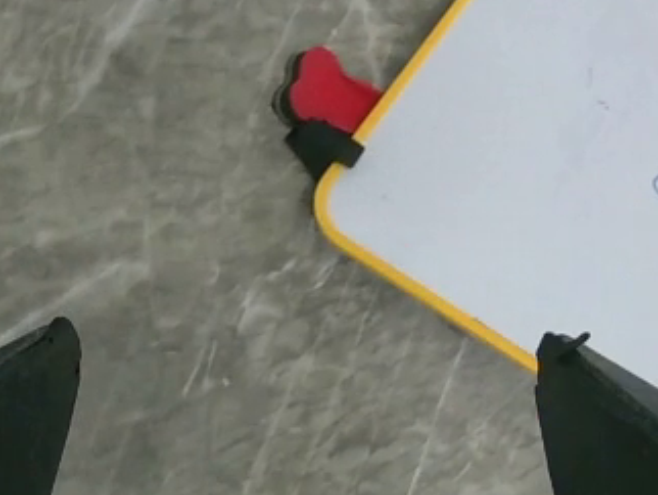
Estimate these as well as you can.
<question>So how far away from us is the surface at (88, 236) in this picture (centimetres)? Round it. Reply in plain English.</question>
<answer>In this image, the depth of the surface at (88, 236) is roughly 35 cm.</answer>
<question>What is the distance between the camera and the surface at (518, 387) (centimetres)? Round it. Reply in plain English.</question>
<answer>From the lens, the surface at (518, 387) is about 51 cm away.</answer>
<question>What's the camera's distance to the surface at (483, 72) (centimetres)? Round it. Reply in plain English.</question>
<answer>The range from the camera to the surface at (483, 72) is 42 cm.</answer>
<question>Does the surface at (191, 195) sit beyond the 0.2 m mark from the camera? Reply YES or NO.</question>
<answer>YES</answer>
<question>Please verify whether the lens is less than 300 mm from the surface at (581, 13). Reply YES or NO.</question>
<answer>NO</answer>
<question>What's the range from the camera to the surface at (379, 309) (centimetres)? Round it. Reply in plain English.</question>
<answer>The camera sees the surface at (379, 309) at a depth of 44 cm.</answer>
